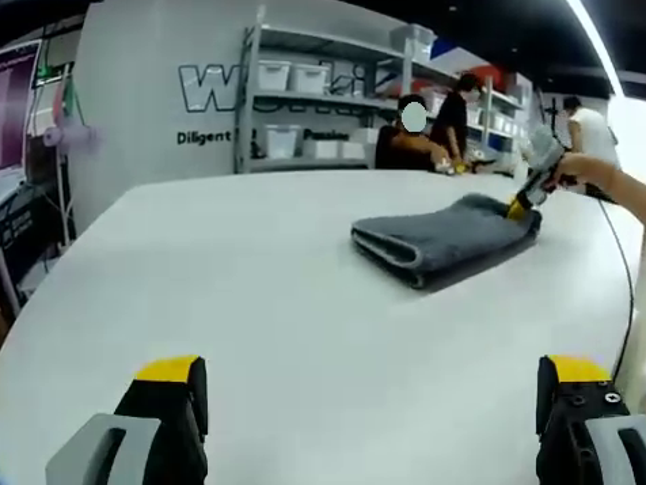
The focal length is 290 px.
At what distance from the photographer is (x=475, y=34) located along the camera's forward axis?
281.7cm

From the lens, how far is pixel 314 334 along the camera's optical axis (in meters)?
0.221

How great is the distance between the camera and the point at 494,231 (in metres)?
0.372

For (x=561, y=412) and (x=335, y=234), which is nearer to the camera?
(x=561, y=412)

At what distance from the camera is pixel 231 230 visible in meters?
0.457

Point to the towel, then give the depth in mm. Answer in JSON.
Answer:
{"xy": [444, 239], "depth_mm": 321}

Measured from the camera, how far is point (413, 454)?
0.117m

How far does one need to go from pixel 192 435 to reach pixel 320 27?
10.909ft

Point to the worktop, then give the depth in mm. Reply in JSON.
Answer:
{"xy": [270, 317], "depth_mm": 243}

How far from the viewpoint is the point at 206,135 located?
7.928 ft

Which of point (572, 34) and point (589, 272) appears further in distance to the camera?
point (572, 34)

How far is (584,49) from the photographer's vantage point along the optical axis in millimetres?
2107

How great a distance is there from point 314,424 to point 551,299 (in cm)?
28.5

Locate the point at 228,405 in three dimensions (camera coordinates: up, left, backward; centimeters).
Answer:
(-9.9, 6.2, -15.0)

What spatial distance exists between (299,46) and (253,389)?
2.910 metres

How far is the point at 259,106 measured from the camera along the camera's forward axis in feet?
8.359

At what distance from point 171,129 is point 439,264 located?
2693 mm

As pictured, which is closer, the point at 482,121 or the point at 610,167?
the point at 610,167

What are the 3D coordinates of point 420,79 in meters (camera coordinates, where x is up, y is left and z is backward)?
(2.156, -1.205, -3.200)
